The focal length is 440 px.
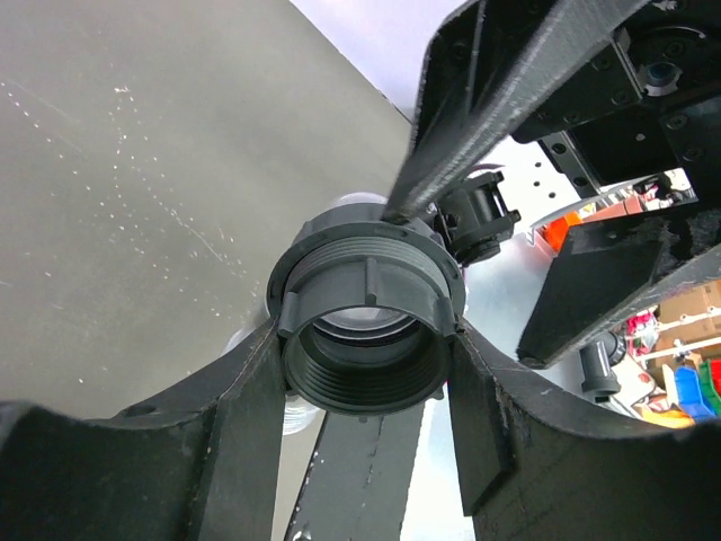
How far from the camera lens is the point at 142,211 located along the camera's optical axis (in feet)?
1.20

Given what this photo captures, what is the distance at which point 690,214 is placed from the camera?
0.533 ft

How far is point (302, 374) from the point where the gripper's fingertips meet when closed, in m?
0.03

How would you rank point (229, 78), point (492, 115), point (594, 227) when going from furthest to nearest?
point (229, 78) > point (594, 227) > point (492, 115)

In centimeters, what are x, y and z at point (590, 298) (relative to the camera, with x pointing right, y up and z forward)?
(8.6, -1.0, 16.7)

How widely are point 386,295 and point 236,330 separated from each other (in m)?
0.29

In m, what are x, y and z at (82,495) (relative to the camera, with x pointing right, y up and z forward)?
(-0.030, -0.024, 0.046)

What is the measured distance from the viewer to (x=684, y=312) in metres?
3.32

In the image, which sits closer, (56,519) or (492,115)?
(56,519)

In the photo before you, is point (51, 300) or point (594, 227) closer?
point (594, 227)

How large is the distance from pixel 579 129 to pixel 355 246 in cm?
12.1

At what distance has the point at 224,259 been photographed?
0.40m

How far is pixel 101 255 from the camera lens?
33.4cm

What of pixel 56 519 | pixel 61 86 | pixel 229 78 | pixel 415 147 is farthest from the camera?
pixel 229 78

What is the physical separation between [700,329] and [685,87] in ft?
12.21

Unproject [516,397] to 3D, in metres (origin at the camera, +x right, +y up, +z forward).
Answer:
(0.028, -0.023, 0.081)

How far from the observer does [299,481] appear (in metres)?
0.37

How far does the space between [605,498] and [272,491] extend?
0.292ft

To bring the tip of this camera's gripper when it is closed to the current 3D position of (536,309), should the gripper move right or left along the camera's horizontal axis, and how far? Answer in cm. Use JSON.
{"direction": "right", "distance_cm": 7.0}

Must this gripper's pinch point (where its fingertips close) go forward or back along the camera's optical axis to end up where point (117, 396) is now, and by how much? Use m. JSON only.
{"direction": "forward", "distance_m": 0.158}

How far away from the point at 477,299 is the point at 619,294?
491 mm

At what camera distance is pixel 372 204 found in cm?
14.7

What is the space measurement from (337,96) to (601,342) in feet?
1.94

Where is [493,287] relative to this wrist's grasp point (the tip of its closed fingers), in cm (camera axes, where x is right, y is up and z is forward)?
(19.9, -0.7, 53.9)

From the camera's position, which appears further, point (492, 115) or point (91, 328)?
point (91, 328)

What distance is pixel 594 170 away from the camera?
7.64 inches

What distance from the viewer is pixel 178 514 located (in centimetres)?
6.6
